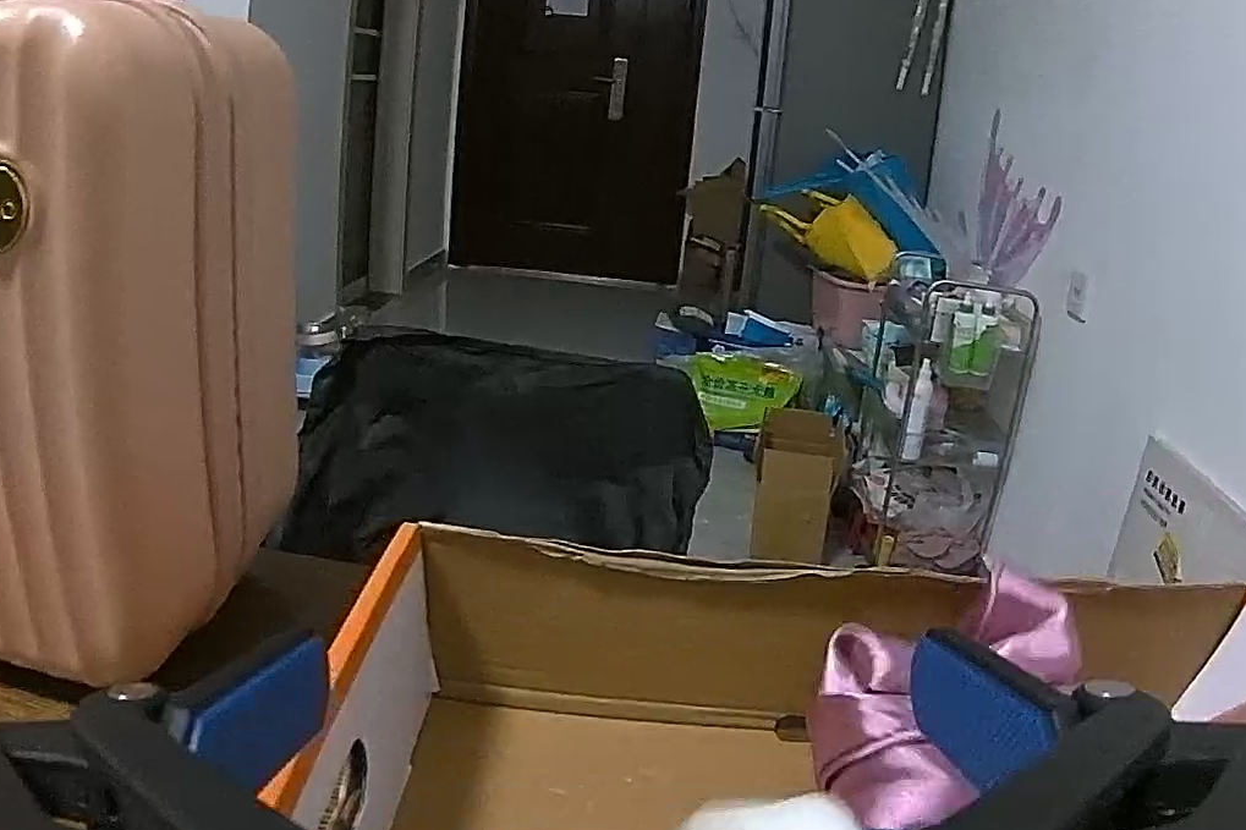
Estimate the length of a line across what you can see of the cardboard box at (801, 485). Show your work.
True size ≈ 16.4 cm
Edge pixels: (758, 482), (834, 489)
Size in pixels = √((834 - 758)² + (489 - 482)²) = 76 px
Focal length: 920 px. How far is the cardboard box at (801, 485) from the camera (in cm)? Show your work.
Distance from the camera = focal length × true size / size in pixels = 920 × 16.4 / 76 = 198.5 cm
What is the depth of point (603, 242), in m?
4.581
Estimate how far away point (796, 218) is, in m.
2.581
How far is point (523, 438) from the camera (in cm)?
107.4
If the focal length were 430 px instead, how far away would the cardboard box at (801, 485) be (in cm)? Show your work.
Distance from the camera = focal length × true size / size in pixels = 430 × 16.4 / 76 = 92.8 cm
